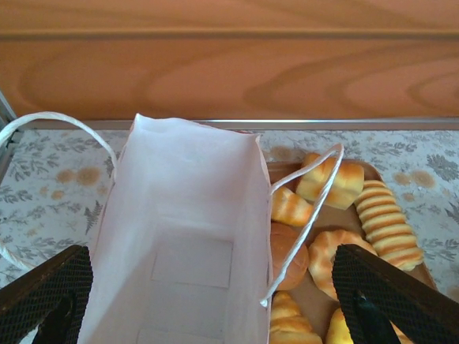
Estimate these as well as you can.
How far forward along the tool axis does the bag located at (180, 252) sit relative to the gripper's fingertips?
Around 10.9 inches
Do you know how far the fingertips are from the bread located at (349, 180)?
Around 16.8 inches
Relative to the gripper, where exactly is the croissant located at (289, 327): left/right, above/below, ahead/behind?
Right 3.8 inches, then down 11.0 inches, then forward 6.6 inches
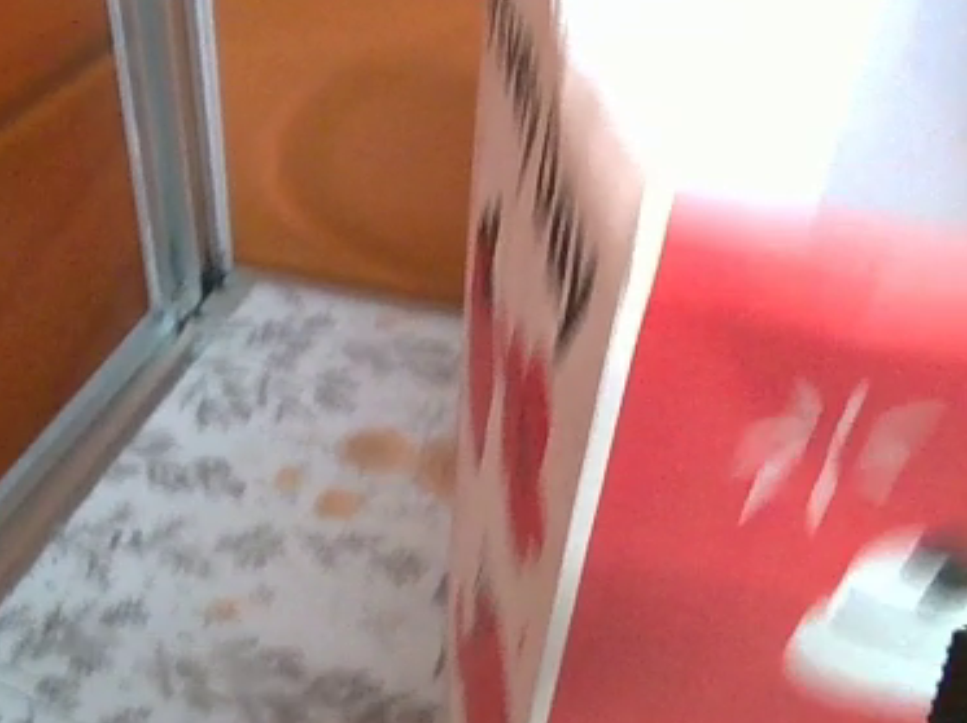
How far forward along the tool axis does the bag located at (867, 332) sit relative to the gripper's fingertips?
Around 1.3 inches
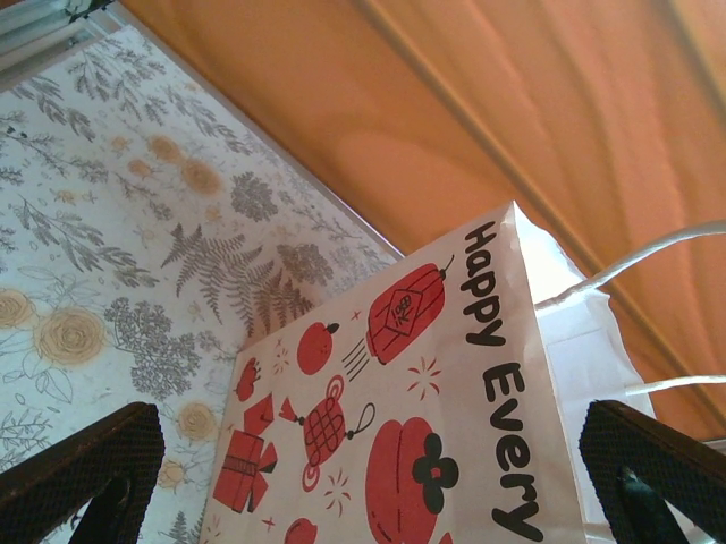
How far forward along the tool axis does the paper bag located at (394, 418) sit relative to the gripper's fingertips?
Around 3.6 inches
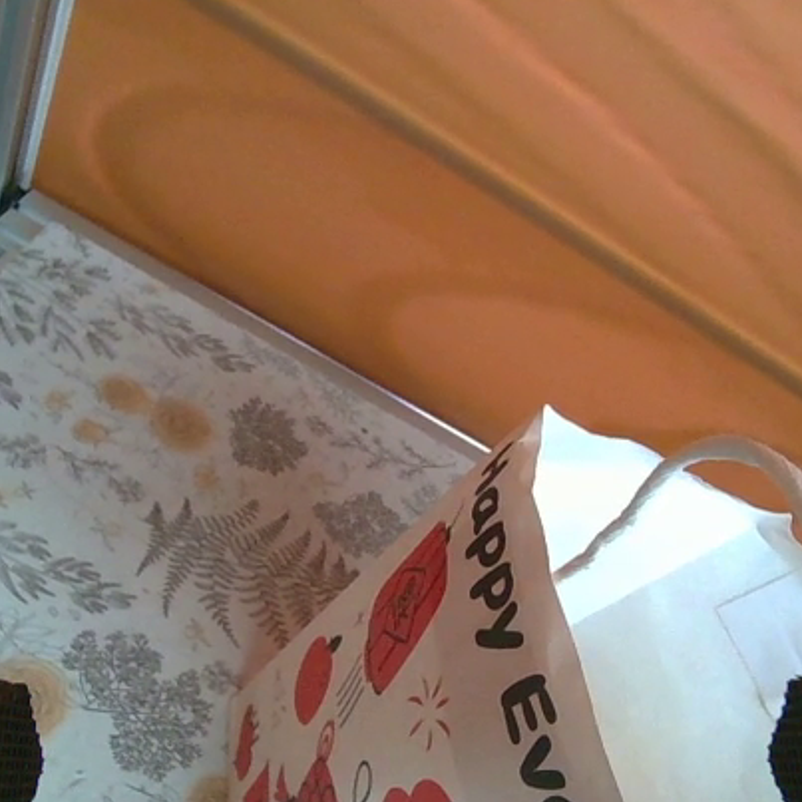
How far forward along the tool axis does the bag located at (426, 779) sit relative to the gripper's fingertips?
Around 3.2 inches
